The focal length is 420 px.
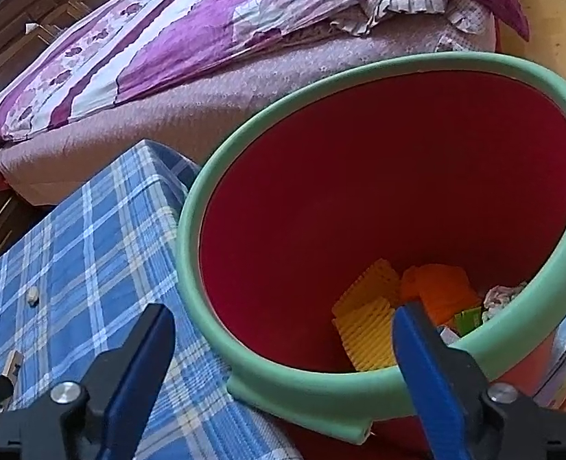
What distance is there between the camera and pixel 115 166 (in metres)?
0.477

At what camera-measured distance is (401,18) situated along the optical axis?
0.542 metres

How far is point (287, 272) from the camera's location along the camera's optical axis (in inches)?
13.81

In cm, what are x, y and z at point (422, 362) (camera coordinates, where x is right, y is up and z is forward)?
(3.3, -3.2, 9.4)

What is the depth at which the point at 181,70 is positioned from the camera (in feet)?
2.737

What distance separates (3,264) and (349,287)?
429 mm

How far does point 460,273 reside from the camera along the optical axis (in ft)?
1.289

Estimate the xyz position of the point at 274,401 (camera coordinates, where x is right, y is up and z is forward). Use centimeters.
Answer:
(-0.4, -7.7, 17.8)

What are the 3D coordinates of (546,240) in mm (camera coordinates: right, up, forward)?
(198, -11, 273)

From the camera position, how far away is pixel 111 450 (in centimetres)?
7.0

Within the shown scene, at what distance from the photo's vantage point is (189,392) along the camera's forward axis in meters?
0.217

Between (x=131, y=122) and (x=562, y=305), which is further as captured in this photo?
(x=131, y=122)

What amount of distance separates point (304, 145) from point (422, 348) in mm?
246

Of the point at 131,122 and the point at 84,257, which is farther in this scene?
the point at 131,122

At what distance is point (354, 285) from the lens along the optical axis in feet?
1.343

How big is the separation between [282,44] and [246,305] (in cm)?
55.4

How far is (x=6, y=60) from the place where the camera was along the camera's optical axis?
1736mm

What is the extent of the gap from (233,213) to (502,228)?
0.226 meters

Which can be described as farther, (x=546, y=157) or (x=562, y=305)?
(x=546, y=157)

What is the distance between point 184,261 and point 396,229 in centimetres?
22.4

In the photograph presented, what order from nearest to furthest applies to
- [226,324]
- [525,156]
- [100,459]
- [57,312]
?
[100,459]
[226,324]
[525,156]
[57,312]

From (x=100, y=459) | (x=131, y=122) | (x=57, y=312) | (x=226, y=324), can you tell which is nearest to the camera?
(x=100, y=459)

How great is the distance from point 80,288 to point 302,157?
0.723ft
